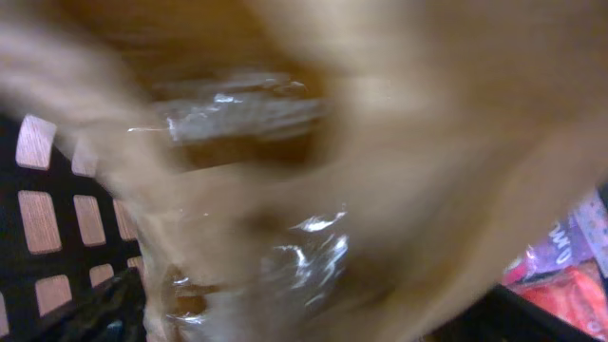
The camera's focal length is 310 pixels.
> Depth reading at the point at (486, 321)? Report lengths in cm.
7.7
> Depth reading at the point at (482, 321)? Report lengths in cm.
7.9
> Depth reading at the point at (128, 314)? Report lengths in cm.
8.5
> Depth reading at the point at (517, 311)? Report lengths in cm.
6.8
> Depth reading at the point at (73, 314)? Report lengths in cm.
6.6
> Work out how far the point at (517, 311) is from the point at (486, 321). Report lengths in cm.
1.1
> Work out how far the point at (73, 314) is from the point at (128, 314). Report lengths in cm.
2.1
